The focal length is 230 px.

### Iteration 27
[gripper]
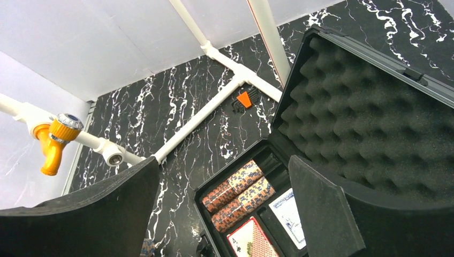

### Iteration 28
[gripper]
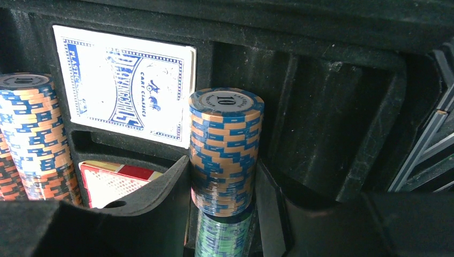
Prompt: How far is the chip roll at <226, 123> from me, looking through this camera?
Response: ~10.6 cm

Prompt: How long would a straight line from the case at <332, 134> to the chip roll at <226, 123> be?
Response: ~7.6 cm

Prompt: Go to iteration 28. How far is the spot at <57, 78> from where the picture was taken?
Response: ~15.4 cm

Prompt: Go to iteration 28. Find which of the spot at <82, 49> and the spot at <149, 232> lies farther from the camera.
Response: the spot at <82, 49>

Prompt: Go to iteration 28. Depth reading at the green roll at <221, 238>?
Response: ~15.9 cm

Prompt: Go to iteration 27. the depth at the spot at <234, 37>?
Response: ~73.0 cm

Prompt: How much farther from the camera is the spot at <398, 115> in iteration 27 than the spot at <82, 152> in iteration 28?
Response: 9.1 cm

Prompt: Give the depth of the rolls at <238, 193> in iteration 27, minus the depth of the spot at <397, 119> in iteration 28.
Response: 35.9 cm

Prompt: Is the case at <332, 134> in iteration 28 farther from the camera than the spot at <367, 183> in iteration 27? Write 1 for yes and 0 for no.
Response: 0

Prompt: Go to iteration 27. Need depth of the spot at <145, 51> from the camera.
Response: ~77.0 cm

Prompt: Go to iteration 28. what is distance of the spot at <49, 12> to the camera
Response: ~11.9 cm

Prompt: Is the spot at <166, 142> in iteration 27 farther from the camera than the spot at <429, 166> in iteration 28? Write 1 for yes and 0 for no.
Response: 1

